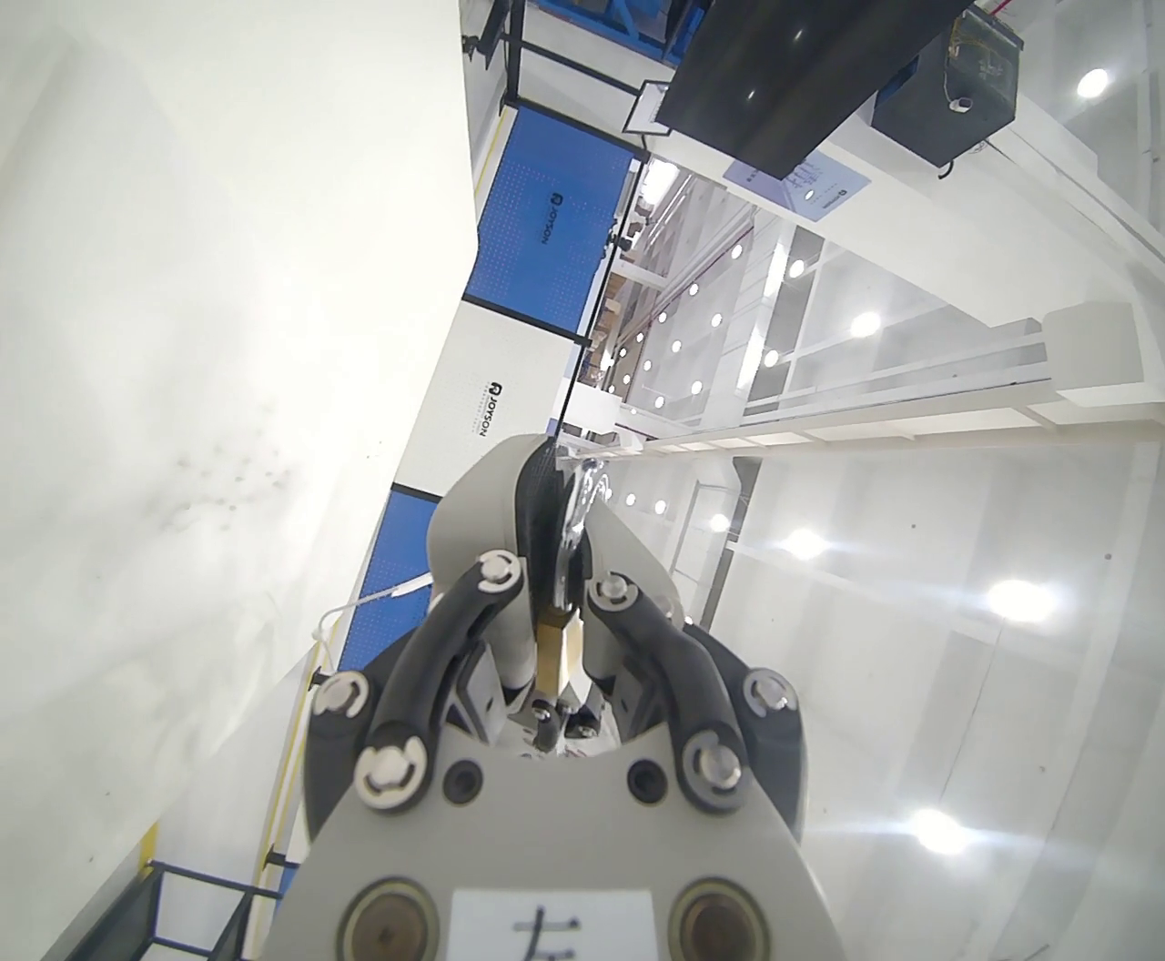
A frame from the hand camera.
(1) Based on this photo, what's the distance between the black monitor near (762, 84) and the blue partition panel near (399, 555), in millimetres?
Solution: 3276 mm
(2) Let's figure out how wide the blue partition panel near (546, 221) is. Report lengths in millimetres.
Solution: 857 mm
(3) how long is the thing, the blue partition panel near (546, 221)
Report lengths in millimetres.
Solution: 1372 mm
